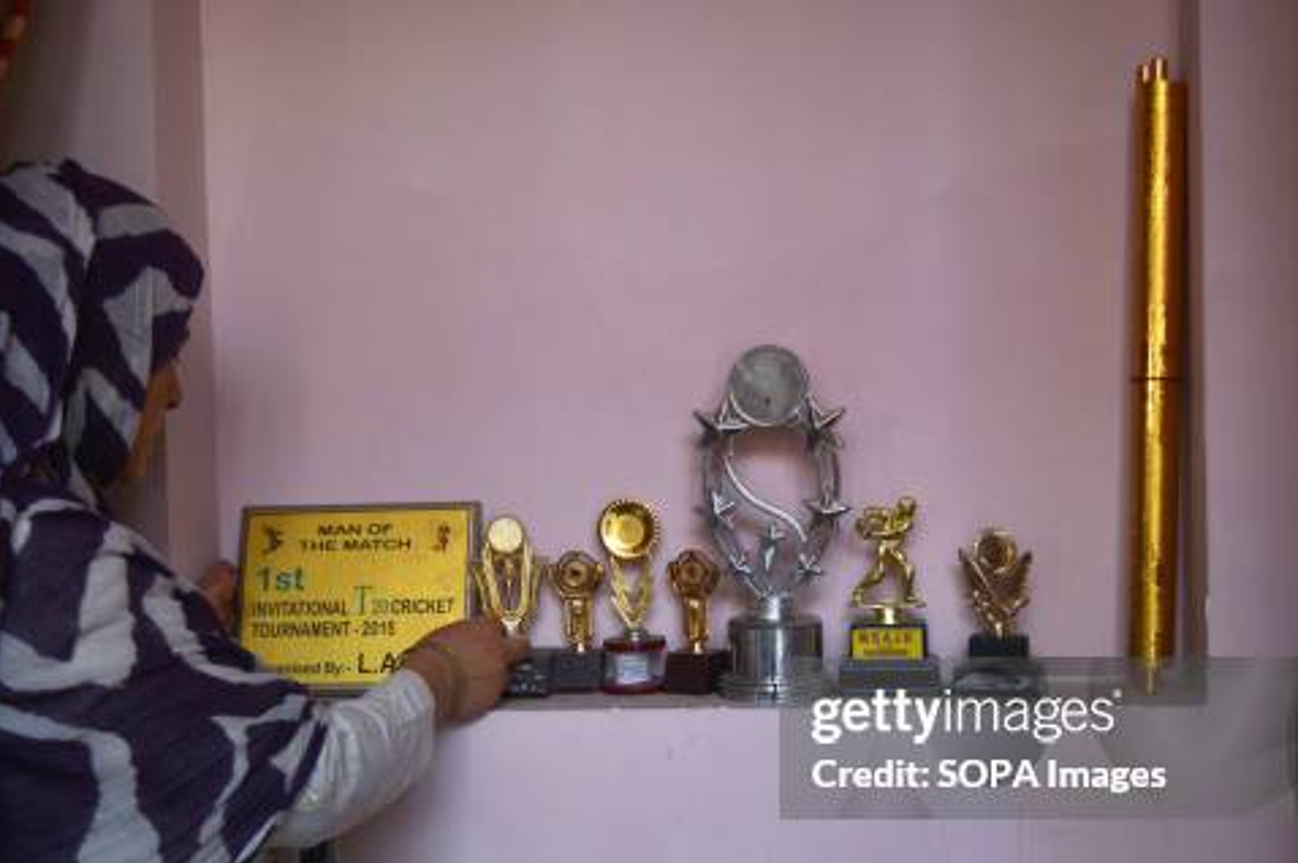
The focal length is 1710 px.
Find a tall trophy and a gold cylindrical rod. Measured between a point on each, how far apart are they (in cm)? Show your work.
Tall trophy: pixel (769, 525), depth ≈ 190.8 cm
Gold cylindrical rod: pixel (1155, 362), depth ≈ 185.6 cm
Gap across the image ≈ 45.1 cm
Depth gap = 190.8 − 185.6 = 5.2 cm
Distance = √(gap across the image² + depth gap²) = √(45.1² + 5.2²) = 45.4 cm
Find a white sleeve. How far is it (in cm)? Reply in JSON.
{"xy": [362, 761], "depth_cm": 152.2}
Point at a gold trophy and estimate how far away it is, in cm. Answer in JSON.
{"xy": [631, 598], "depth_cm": 195.0}
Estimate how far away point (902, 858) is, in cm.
181.7
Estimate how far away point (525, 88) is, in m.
1.972
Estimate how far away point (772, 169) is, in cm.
195.4
